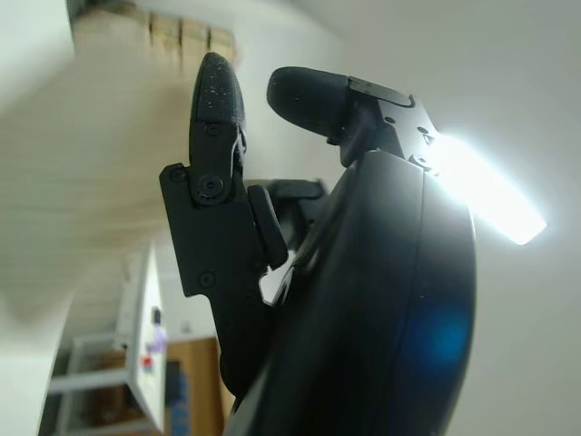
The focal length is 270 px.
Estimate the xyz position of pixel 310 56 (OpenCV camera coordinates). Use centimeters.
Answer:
(39.4, -204.7, 356.1)

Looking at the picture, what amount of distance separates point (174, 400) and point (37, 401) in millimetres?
3225

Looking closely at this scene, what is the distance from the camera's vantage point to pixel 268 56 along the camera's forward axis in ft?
11.036

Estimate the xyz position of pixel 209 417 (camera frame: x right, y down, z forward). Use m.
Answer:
(-0.750, 2.166, 2.868)

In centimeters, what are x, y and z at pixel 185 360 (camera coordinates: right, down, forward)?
(-115.2, 179.5, 331.9)

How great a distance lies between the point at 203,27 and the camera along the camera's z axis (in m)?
3.074

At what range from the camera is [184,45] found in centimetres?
299.4

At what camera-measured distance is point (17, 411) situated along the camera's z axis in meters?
0.284

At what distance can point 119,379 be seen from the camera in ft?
3.541

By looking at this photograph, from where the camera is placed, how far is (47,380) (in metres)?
0.358

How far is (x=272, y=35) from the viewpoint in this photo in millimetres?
3401

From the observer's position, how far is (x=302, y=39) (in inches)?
139.38

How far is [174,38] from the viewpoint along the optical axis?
2948 millimetres
